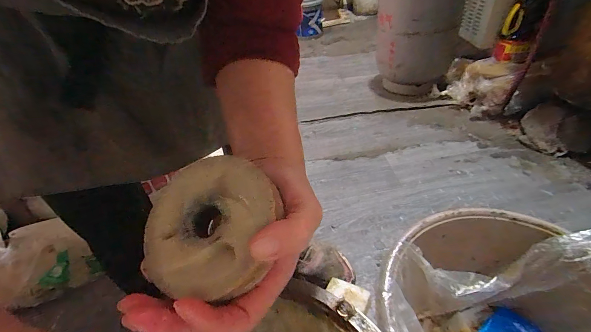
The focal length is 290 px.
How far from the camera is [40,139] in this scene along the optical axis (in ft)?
1.115

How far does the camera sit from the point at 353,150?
3.349 feet

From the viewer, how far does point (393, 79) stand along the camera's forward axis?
3.813 ft

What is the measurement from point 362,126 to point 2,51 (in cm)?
100.4

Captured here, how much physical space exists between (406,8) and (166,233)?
1.151m

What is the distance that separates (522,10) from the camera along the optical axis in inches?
37.26

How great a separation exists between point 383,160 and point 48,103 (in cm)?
83.6

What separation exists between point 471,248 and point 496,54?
91.1 cm

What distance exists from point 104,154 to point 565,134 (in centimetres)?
115.7

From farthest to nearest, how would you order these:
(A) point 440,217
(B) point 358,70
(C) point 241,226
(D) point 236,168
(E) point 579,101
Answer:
(B) point 358,70
(E) point 579,101
(A) point 440,217
(D) point 236,168
(C) point 241,226

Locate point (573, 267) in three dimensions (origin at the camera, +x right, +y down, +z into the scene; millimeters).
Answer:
(320, 117, 330)

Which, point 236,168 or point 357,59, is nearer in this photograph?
point 236,168

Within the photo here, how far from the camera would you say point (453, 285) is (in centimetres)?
36.7

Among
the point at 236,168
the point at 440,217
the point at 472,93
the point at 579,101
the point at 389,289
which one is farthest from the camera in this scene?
the point at 472,93

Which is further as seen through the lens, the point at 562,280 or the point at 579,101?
the point at 579,101

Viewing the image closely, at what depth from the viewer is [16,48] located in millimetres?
314

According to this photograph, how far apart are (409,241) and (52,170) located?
1.475 ft

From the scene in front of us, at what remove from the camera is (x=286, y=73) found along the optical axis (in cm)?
29.5

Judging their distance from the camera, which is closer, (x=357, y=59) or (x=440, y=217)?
(x=440, y=217)

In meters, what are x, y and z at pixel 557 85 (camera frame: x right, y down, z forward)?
(0.761, -0.235, 0.834)

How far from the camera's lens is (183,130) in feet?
1.358

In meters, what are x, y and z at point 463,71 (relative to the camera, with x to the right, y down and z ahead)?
(0.634, -0.356, 1.083)

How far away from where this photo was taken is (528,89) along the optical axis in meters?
0.927
